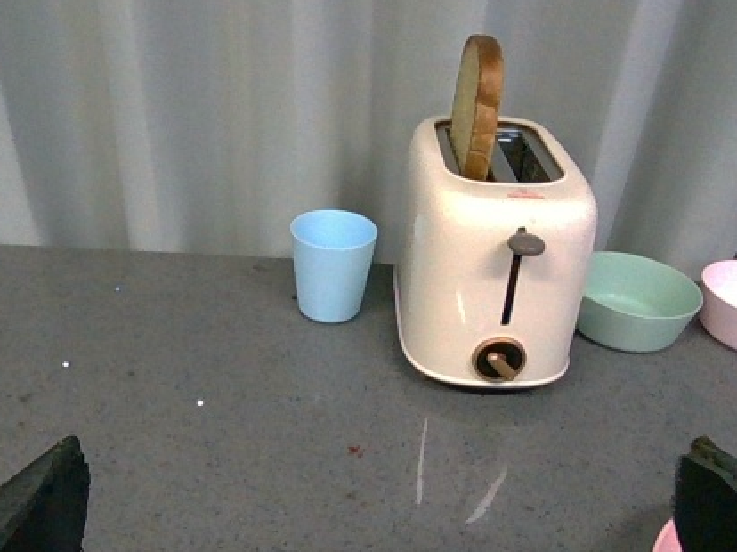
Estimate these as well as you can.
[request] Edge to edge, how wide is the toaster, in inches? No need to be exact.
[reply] 5 in
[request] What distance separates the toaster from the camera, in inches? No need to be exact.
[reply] 20 in
